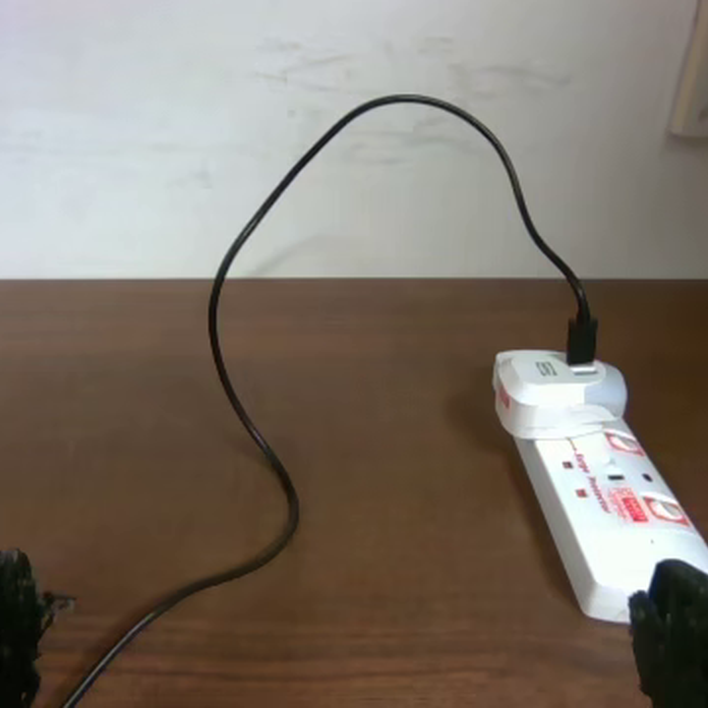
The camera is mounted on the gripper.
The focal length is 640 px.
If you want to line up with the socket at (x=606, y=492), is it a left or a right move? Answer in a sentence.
Measured against the claw, the socket at (x=606, y=492) lies right.
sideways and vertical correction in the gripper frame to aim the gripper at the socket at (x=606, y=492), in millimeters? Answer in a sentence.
To center the socket at (x=606, y=492) on the tool axis, the gripper moves 130 mm right and 126 mm down.
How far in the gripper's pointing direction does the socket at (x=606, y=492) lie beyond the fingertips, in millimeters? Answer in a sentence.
The approach depth from the fingertips to the socket at (x=606, y=492) is about 190 mm.
